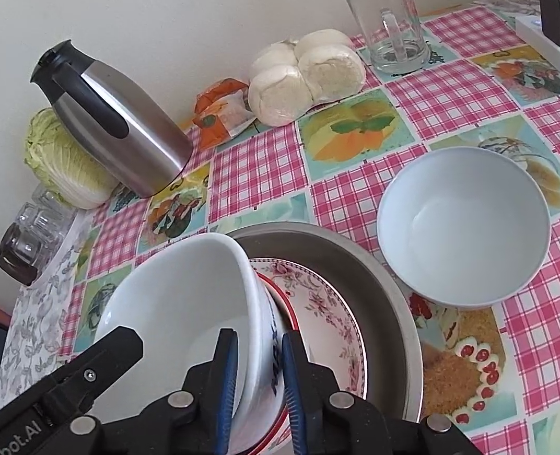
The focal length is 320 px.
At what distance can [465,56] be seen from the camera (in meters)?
0.316

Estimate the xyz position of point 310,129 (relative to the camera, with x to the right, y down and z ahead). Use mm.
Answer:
(35, -112, 357)

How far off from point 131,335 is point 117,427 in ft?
0.247

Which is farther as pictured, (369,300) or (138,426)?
(369,300)

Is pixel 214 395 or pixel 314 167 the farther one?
pixel 314 167

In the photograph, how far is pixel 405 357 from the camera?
13.6 cm

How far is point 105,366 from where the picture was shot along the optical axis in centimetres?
10.9

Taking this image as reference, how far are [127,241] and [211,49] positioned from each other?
1.161 feet

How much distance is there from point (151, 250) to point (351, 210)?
251mm

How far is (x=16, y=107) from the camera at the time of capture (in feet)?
1.572

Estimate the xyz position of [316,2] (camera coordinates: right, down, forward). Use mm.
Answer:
(68, -376, 439)

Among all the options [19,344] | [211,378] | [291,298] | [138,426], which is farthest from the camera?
[19,344]

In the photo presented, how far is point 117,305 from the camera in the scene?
158mm

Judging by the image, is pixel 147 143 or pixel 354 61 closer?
pixel 354 61

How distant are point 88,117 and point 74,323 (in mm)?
293

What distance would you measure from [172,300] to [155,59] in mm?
491

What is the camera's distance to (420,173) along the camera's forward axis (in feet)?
0.672

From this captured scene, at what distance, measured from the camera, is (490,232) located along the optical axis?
0.181 metres

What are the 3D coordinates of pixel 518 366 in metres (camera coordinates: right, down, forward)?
(0.153, 0.082, 0.146)

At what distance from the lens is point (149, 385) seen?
0.499 ft

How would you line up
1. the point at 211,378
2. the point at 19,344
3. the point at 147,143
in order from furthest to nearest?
the point at 19,344
the point at 147,143
the point at 211,378

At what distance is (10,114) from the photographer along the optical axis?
0.485 m

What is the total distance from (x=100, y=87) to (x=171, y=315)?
0.333 meters
